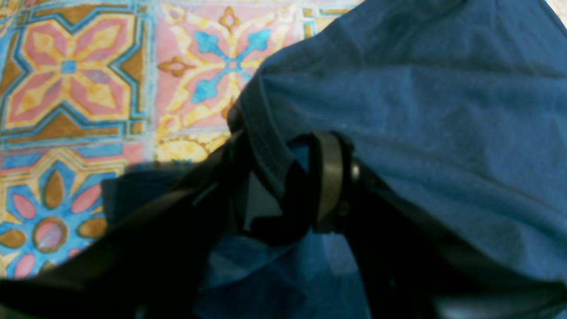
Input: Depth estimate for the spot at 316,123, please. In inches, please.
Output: about 5.7 in
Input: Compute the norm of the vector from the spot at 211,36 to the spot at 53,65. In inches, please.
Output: about 3.5 in
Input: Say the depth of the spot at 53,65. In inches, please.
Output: about 5.2 in
